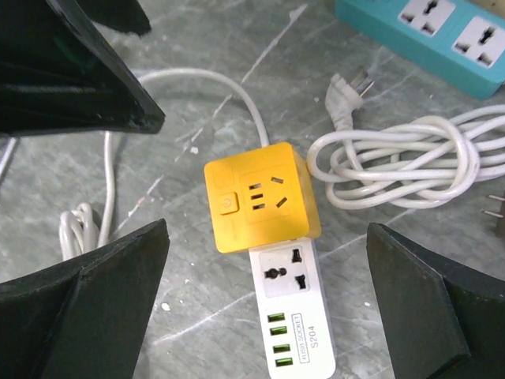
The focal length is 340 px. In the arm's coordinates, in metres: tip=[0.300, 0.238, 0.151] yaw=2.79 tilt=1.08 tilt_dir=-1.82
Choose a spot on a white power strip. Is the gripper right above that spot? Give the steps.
White power strip: at (285, 264)
Going straight down, the gripper lands at: (287, 238)
Gap right in the image ≈ -0.012 m
Gap up in the image ≈ -0.016 m
Image right, in the arm's axes = (cos(yaw), sin(yaw)) = (cos(2.79), sin(2.79)) = (-0.939, 0.344)
Image up, in the arm's axes = (-sin(yaw), cos(yaw)) = (-0.344, -0.939)
Move = gap right × image right + gap up × image up = -0.012 × (-0.939, 0.344) + (-0.016) × (-0.344, -0.939) = (0.017, 0.011) m
Target = tip + move = (0.300, 0.238) + (0.017, 0.011) = (0.317, 0.249) m
Length of the move = √(0.017² + 0.011²) = 0.02025 m
Lined up (within 0.02 m)? 0.02025 ≥ 0.02, so no
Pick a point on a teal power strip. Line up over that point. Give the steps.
Teal power strip: at (463, 43)
Going straight down, the gripper lands at: (287, 238)
Gap right in the image ≈ 0.129 m
Gap up in the image ≈ 0.151 m
Image right, in the arm's axes = (cos(yaw), sin(yaw)) = (cos(2.79), sin(2.79)) = (-0.939, 0.344)
Image up, in the arm's axes = (-sin(yaw), cos(yaw)) = (-0.344, -0.939)
Move = gap right × image right + gap up × image up = 0.129 × (-0.939, 0.344) + 0.151 × (-0.344, -0.939) = (-0.173, -0.097) m
Target = tip + move = (0.300, 0.238) + (-0.173, -0.097) = (0.127, 0.141) m
Length of the move = √((-0.173)² + (-0.097)²) = 0.198 m
Lined up before moving (within 0.02 m)? 0.198 ≥ 0.02, so no
